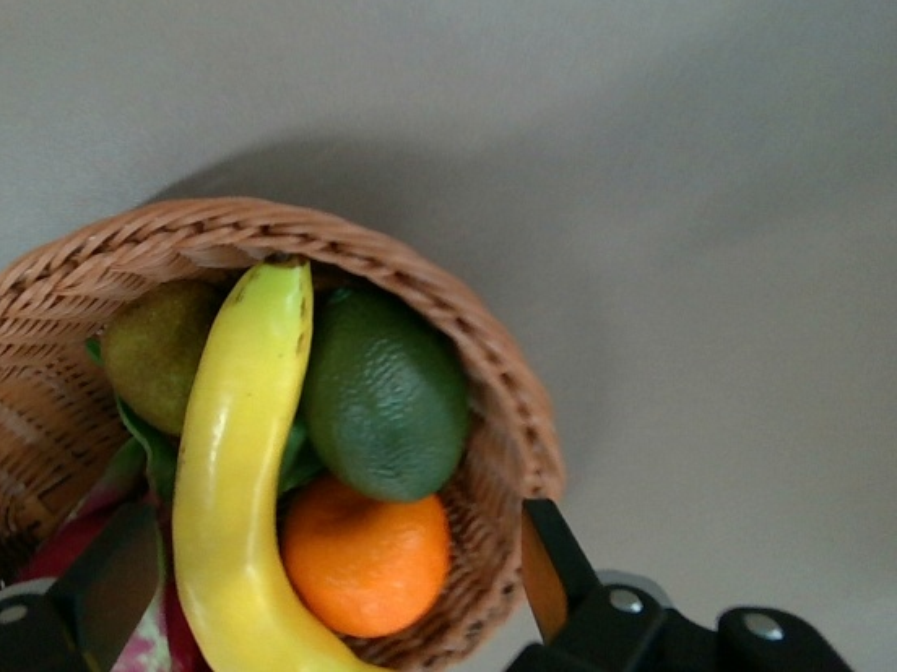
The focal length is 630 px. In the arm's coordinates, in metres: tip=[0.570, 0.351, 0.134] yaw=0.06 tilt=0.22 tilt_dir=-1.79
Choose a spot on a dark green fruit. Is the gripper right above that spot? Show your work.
Dark green fruit: pixel (385, 396)
Going straight down, the gripper lands at: (359, 396)
Offset right in the picture: about 0.010 m
Offset up in the picture: about 0.000 m
Picture right, in the arm's axes = (cos(yaw), sin(yaw)) = (cos(0.06), sin(0.06)) = (0.998, 0.060)
Picture up, in the arm's axes = (-sin(yaw), cos(yaw)) = (-0.060, 0.998)
Move = offset right * picture right + offset up * picture up = 0.010 * (0.998, 0.060) + 0.000 * (-0.060, 0.998) = (0.010, 0.001) m
Target = tip + move = (0.570, 0.351) + (0.010, 0.001) = (0.580, 0.352) m
Length of the move = sqrt(0.010^2 + 0.001^2) = 0.010 m
Lined up (within 0.02 m)? 0.010 < 0.02, so yes
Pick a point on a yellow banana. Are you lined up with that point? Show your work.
Yellow banana: pixel (239, 495)
Going straight down, the gripper lands at: (359, 396)
Offset right in the picture: about -0.040 m
Offset up in the picture: about -0.029 m
Picture right, in the arm's axes = (cos(yaw), sin(yaw)) = (cos(0.06), sin(0.06)) = (0.998, 0.060)
Picture up, in the arm's axes = (-sin(yaw), cos(yaw)) = (-0.060, 0.998)
Move = offset right * picture right + offset up * picture up = -0.040 * (0.998, 0.060) + (-0.029) * (-0.060, 0.998) = (-0.038, -0.031) m
Target = tip + move = (0.570, 0.351) + (-0.038, -0.031) = (0.532, 0.320) m
Length of the move = sqrt((-0.038)^2 + (-0.031)^2) = 0.049 m
Lined up (within 0.02 m)? 0.049 >= 0.02, so no
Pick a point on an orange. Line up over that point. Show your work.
Orange: pixel (364, 559)
Going straight down, the gripper lands at: (359, 396)
Offset right in the picture: about 0.002 m
Offset up in the picture: about -0.071 m
Picture right, in the arm's axes = (cos(yaw), sin(yaw)) = (cos(0.06), sin(0.06)) = (0.998, 0.060)
Picture up, in the arm's axes = (-sin(yaw), cos(yaw)) = (-0.060, 0.998)
Move = offset right * picture right + offset up * picture up = 0.002 * (0.998, 0.060) + (-0.071) * (-0.060, 0.998) = (0.006, -0.071) m
Target = tip + move = (0.570, 0.351) + (0.006, -0.071) = (0.576, 0.280) m
Length of the move = sqrt(0.006^2 + (-0.071)^2) = 0.071 m
Lined up before moving (within 0.02 m)? 0.071 >= 0.02, so no
